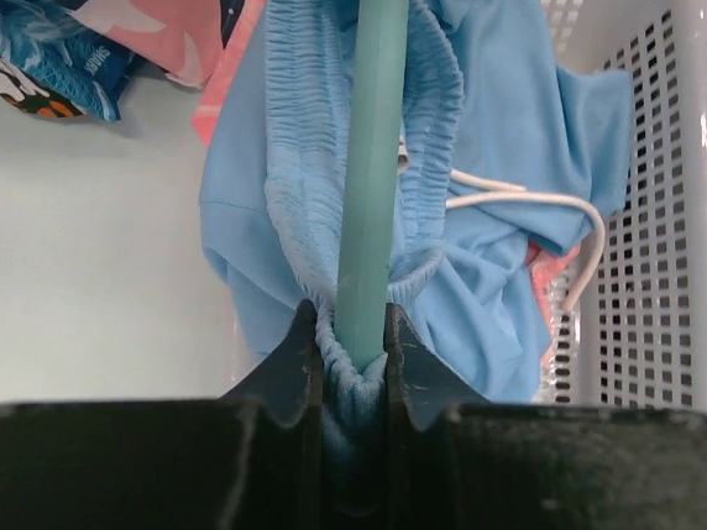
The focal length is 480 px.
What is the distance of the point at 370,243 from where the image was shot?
103mm

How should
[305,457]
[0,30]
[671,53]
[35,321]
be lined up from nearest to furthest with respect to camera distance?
[305,457], [671,53], [0,30], [35,321]

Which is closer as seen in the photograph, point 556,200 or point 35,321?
point 556,200

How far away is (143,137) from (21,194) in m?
0.120

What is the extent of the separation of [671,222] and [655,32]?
0.118 m

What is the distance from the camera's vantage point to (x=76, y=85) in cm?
34.3

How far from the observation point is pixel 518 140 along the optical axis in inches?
11.90

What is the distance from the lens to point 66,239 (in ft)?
1.346

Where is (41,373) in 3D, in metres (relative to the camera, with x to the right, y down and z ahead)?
(-0.255, 0.089, 0.399)

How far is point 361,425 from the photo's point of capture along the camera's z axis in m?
0.095

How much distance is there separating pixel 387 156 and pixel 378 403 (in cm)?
5.1

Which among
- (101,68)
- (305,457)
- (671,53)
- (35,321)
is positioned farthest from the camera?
(35,321)

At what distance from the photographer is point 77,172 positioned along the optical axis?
0.416 metres

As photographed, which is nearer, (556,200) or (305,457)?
(305,457)

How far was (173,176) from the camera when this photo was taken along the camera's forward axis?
15.91 inches

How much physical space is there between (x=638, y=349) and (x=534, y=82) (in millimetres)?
177

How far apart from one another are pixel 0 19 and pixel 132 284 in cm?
20.0

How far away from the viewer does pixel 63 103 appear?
390 millimetres

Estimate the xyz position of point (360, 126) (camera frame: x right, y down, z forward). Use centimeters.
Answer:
(0.1, -3.0, 10.3)

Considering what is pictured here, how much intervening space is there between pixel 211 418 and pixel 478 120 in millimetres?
290

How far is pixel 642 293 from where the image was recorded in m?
0.288

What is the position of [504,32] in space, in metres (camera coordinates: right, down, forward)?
(0.093, -0.143, 0.291)

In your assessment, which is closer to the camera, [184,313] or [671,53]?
[671,53]
